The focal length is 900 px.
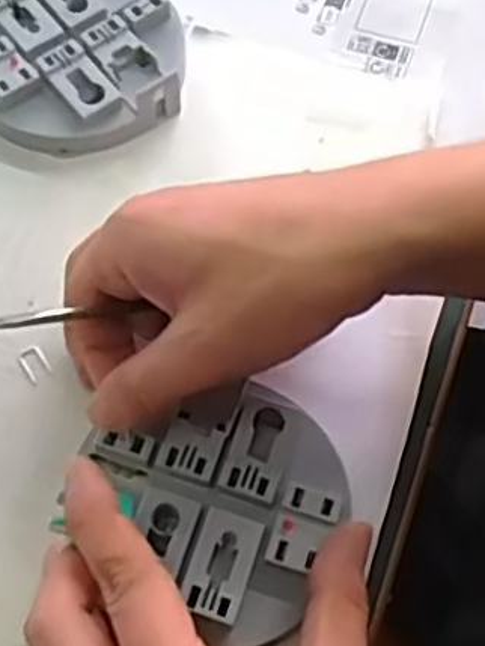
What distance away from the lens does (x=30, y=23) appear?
0.42m

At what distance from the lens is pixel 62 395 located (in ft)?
1.18

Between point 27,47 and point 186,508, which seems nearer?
point 186,508

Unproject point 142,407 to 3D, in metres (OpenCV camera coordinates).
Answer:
(-0.034, 0.028, 0.303)

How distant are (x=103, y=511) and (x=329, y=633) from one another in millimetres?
83

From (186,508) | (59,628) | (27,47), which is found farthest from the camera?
(27,47)

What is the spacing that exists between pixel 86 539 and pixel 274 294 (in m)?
0.10

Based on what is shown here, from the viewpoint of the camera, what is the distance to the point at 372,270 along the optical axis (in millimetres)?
281

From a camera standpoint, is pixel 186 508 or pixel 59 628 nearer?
pixel 59 628

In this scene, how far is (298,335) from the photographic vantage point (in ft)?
0.93

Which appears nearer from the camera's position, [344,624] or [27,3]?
[344,624]

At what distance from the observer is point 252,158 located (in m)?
0.42

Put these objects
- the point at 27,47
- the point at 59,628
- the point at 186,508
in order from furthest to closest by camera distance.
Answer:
the point at 27,47 → the point at 186,508 → the point at 59,628

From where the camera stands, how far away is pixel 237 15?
0.45 meters

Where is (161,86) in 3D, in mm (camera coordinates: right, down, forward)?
(-36, -105, 404)

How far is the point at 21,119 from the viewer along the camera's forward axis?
1.306 feet

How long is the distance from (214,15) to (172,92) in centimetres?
6.3

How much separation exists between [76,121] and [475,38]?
191mm

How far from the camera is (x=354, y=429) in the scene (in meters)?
0.36

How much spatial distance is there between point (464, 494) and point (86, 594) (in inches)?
11.96

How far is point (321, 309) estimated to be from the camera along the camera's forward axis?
11.11 inches

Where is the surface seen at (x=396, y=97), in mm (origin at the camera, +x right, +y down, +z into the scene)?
(72, -106, 430)

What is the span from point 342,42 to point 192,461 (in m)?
0.23
